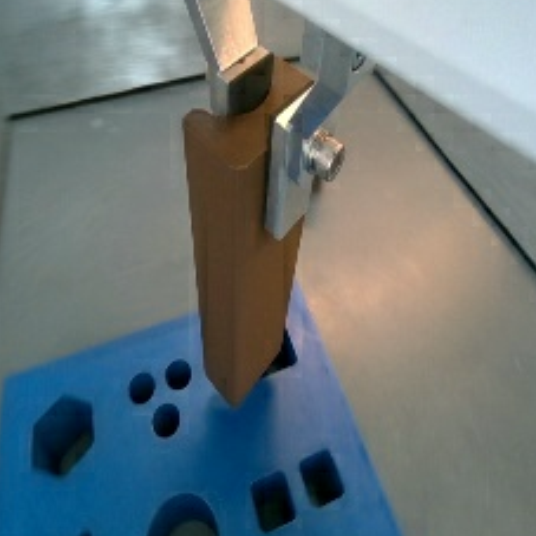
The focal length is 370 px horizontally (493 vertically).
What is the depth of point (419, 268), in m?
0.380
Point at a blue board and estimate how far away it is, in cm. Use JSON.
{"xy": [109, 447], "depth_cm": 24.0}
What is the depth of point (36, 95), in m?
0.520
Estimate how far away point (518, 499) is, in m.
0.270
